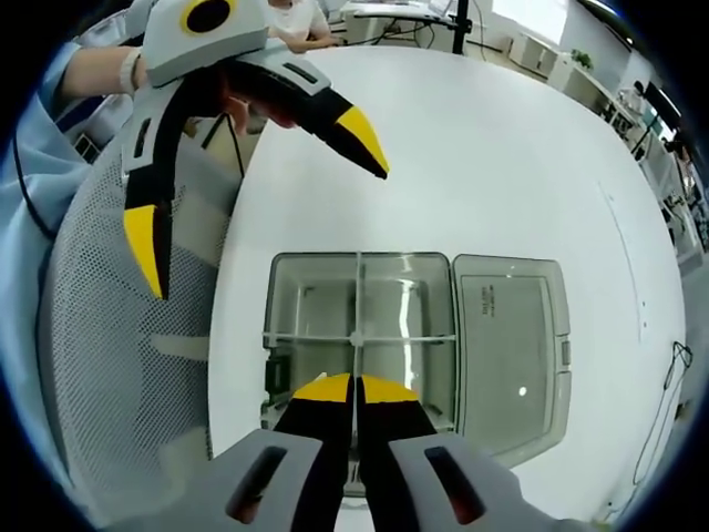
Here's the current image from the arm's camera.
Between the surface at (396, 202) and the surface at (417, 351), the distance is 5.2 in.
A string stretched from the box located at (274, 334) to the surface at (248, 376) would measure 2.7 in.
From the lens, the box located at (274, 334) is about 5.2 in away.
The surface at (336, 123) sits 4.5 in from the camera.
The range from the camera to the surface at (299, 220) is 8.3 in.
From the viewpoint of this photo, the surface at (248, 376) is 6.5 in away.
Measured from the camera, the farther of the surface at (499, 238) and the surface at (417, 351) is the surface at (499, 238).
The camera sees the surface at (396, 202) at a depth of 8.3 in.
